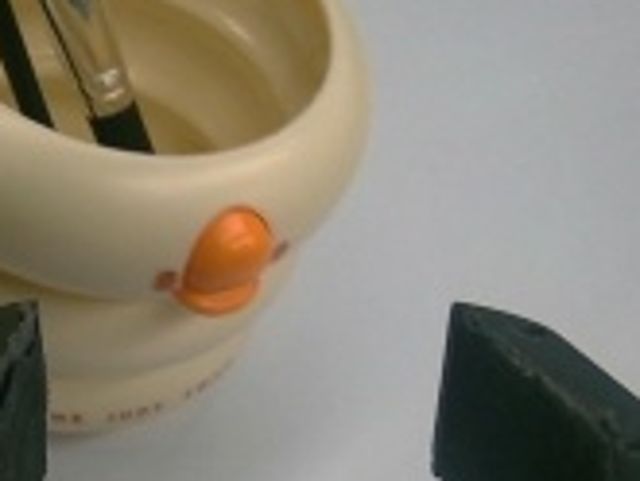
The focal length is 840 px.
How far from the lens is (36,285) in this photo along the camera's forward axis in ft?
0.476

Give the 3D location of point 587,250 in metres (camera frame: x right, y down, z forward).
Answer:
(0.091, 0.004, 0.314)

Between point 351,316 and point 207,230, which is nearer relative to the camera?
point 207,230

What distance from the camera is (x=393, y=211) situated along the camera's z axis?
0.951ft

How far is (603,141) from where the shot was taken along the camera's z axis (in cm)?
35.2

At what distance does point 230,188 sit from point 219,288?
18mm

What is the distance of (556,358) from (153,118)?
15.7 centimetres

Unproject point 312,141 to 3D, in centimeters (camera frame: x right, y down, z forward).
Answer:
(-0.2, -1.7, 15.2)

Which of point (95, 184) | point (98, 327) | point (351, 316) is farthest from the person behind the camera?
point (351, 316)

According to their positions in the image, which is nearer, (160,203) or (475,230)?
(160,203)

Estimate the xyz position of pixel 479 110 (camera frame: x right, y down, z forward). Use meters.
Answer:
(0.057, -0.048, 0.335)

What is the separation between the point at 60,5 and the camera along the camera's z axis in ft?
0.538

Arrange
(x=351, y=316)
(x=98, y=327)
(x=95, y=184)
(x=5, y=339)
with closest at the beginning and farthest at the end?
(x=5, y=339), (x=95, y=184), (x=98, y=327), (x=351, y=316)

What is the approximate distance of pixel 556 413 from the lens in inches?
3.28

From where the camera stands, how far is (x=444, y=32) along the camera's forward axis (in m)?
0.354

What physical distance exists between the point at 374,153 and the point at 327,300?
0.218 feet

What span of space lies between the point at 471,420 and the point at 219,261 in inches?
2.26

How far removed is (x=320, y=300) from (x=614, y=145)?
156mm

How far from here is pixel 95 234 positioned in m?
0.133

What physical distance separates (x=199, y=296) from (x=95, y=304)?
20 mm

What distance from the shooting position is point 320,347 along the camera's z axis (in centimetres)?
24.8

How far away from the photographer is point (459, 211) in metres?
0.301

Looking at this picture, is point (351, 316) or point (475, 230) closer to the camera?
point (351, 316)
